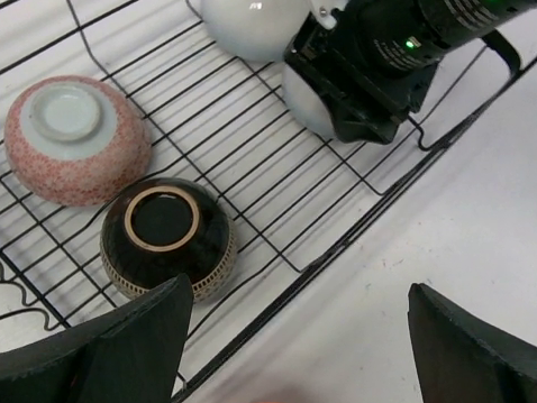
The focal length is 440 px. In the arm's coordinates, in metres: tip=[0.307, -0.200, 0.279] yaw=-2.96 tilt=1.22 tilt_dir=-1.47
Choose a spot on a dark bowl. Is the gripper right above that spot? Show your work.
Dark bowl: at (164, 230)
Spot straight below the gripper: (241, 351)
Error right in the image: about -0.068 m
Error up in the image: about 0.079 m
Image right, in the arm's axes = (cos(yaw), sin(yaw)) = (cos(-2.96), sin(-2.96)) = (-0.984, -0.181)
Image up, in the arm's axes = (-sin(yaw), cos(yaw)) = (0.181, -0.984)
Move = error right * image right + error up * image up = -0.068 * (-0.984, -0.181) + 0.079 * (0.181, -0.984) = (0.081, -0.065) m
Target = tip + move = (0.307, -0.200) + (0.081, -0.065) = (0.388, -0.265) m
Length of the move = sqrt(0.081^2 + (-0.065)^2) = 0.104 m
Lined up (within 0.02 m)? 0.104 >= 0.02, so no
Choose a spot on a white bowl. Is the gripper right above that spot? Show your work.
White bowl: at (254, 14)
Spot straight below the gripper: (241, 351)
Error right in the image: about -0.016 m (as if seen from straight overhead; perspective puts the point's pixel right of the landing spot)
Error up in the image: about 0.300 m
Image right, in the arm's axes = (cos(yaw), sin(yaw)) = (cos(-2.96), sin(-2.96)) = (-0.984, -0.181)
Image up, in the arm's axes = (-sin(yaw), cos(yaw)) = (0.181, -0.984)
Move = error right * image right + error up * image up = -0.016 * (-0.984, -0.181) + 0.300 * (0.181, -0.984) = (0.070, -0.292) m
Target = tip + move = (0.307, -0.200) + (0.070, -0.292) = (0.377, -0.492) m
Length of the move = sqrt(0.070^2 + (-0.292)^2) = 0.300 m
Lined up (within 0.02 m)? 0.300 >= 0.02, so no
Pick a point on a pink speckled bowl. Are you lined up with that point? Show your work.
Pink speckled bowl: at (76, 140)
Spot straight below the gripper: (241, 351)
Error right in the image: about -0.144 m
Error up in the image: about 0.148 m
Image right, in the arm's axes = (cos(yaw), sin(yaw)) = (cos(-2.96), sin(-2.96)) = (-0.984, -0.181)
Image up, in the arm's axes = (-sin(yaw), cos(yaw)) = (0.181, -0.984)
Move = error right * image right + error up * image up = -0.144 * (-0.984, -0.181) + 0.148 * (0.181, -0.984) = (0.168, -0.120) m
Target = tip + move = (0.307, -0.200) + (0.168, -0.120) = (0.475, -0.320) m
Length of the move = sqrt(0.168^2 + (-0.120)^2) = 0.206 m
Lined up (within 0.02 m)? 0.206 >= 0.02, so no
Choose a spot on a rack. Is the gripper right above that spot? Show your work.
Rack: at (301, 193)
Spot straight below the gripper: (241, 351)
Error right in the image: about 0.049 m
Error up in the image: about 0.159 m
Image right, in the arm's axes = (cos(yaw), sin(yaw)) = (cos(-2.96), sin(-2.96)) = (-0.984, -0.181)
Image up, in the arm's axes = (-sin(yaw), cos(yaw)) = (0.181, -0.984)
Move = error right * image right + error up * image up = 0.049 * (-0.984, -0.181) + 0.159 * (0.181, -0.984) = (-0.019, -0.165) m
Target = tip + move = (0.307, -0.200) + (-0.019, -0.165) = (0.288, -0.365) m
Length of the move = sqrt((-0.019)^2 + (-0.165)^2) = 0.166 m
Lined up (within 0.02 m)? 0.166 >= 0.02, so no
